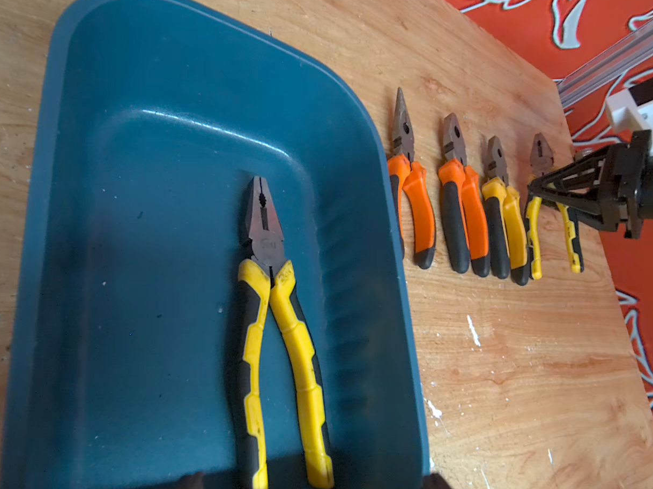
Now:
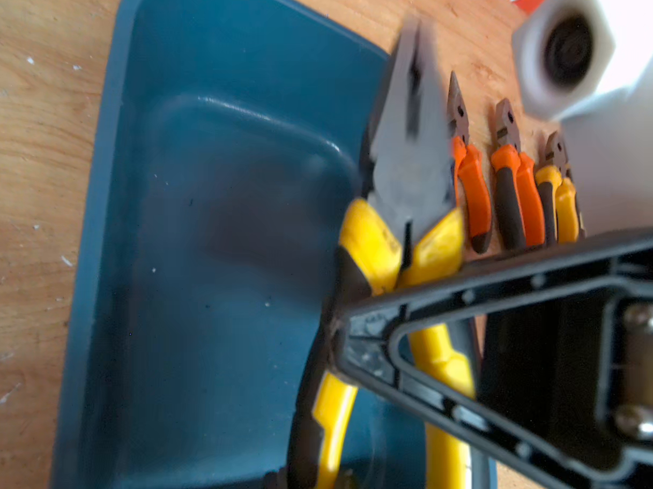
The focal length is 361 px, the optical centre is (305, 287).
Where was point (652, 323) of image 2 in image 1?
moved
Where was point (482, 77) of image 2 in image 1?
[431, 91]
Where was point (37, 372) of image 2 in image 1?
out of view
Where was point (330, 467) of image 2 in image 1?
moved
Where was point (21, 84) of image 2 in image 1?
out of view
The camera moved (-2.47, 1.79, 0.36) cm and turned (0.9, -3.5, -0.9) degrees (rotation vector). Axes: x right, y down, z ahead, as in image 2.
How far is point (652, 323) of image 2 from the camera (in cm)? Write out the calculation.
Match in image 1: it moved, so can't triangulate
Depth by eye ≈ 8.1 cm
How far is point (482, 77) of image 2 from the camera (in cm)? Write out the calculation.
Match in image 1: (431, 91)
Lens distortion: small, but non-square pixels can throw off triangulation
Depth by eye ≈ 39.1 cm
